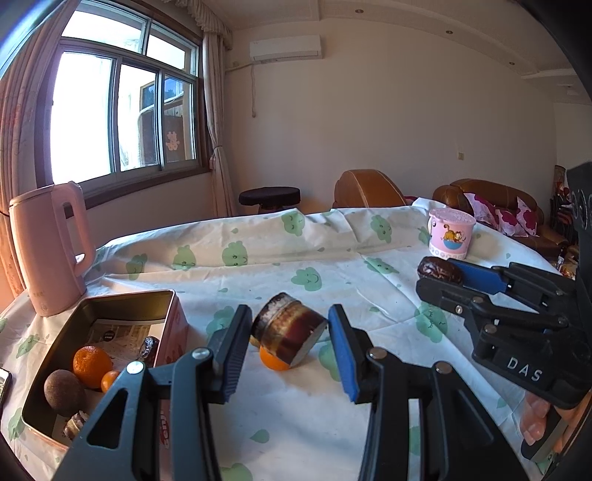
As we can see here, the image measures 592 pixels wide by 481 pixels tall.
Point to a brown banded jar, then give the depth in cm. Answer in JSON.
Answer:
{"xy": [286, 331], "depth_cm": 10.5}

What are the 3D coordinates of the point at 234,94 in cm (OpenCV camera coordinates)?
(-63.4, -181.8, 208.0)

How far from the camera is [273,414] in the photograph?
0.14m

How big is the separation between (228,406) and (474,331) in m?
0.18

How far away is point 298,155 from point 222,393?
8.261 feet

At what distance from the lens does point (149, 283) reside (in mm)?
310

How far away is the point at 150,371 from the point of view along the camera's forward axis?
0.07m

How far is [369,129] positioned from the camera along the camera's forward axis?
2.08m

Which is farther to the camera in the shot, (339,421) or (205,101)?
(205,101)

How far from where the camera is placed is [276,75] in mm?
1946

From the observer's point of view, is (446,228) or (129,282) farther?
(446,228)

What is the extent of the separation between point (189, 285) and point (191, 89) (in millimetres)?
2324

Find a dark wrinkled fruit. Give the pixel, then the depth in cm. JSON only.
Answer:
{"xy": [438, 269], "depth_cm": 12.9}

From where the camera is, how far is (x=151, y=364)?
157mm

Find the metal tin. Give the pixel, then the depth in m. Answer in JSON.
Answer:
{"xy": [122, 298], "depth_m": 0.217}

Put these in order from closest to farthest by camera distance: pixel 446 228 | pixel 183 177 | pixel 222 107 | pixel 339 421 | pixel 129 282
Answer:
pixel 339 421 → pixel 129 282 → pixel 446 228 → pixel 183 177 → pixel 222 107

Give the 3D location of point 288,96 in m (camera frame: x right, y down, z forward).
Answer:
(-0.013, -1.716, 2.047)

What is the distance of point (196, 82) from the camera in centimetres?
168.5

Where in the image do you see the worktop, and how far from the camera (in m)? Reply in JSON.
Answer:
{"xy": [258, 266], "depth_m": 0.367}

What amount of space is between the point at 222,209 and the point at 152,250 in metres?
2.03

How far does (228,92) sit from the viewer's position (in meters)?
2.07

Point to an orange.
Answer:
[272,362]
